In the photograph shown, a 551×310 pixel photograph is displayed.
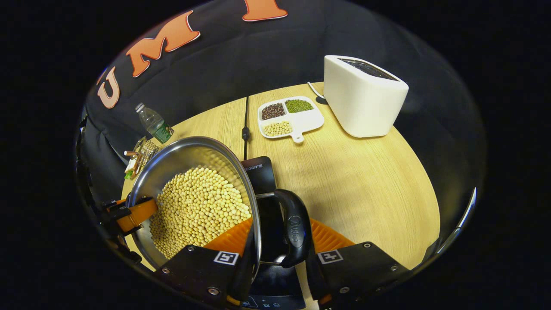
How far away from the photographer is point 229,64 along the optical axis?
35.5 centimetres

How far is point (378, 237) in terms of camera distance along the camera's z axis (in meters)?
0.154

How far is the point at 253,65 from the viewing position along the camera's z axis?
38.1cm

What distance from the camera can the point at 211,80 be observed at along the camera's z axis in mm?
393

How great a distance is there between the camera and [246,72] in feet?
1.320

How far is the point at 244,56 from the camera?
0.343 metres
